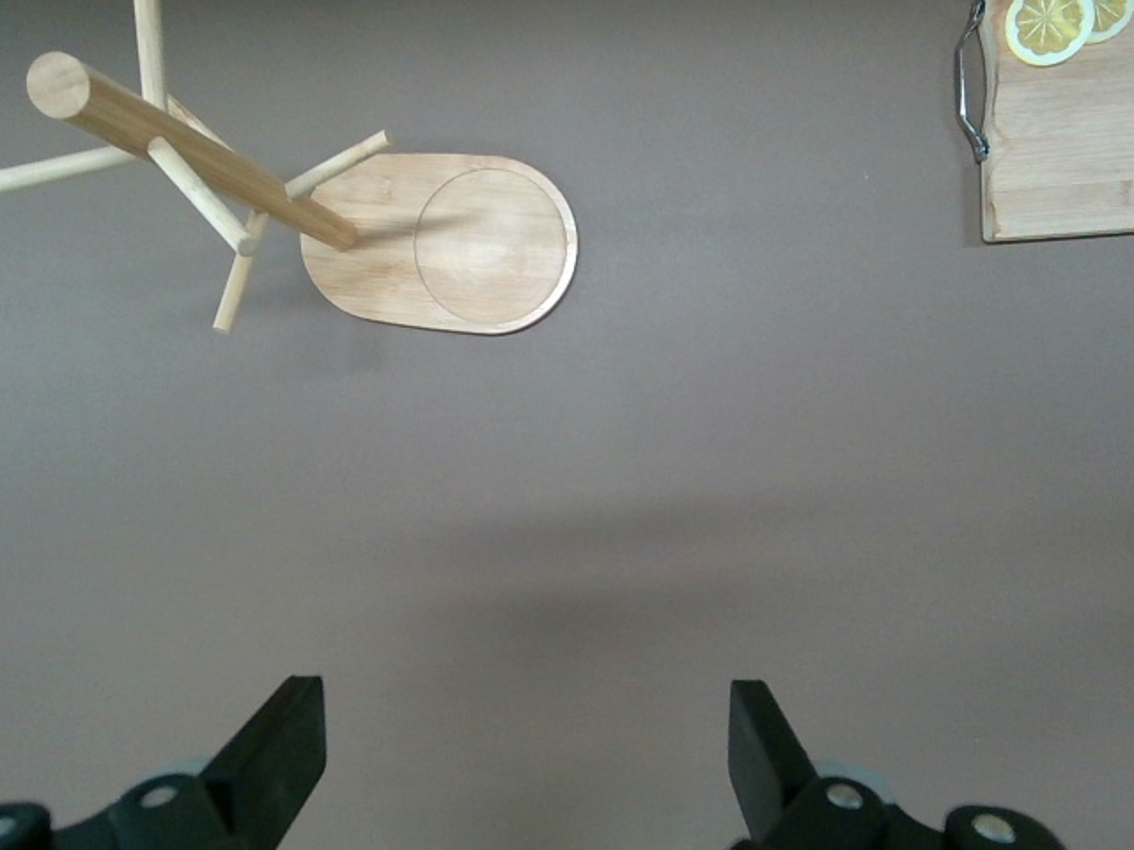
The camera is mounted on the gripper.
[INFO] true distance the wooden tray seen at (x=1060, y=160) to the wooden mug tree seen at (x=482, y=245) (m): 0.433
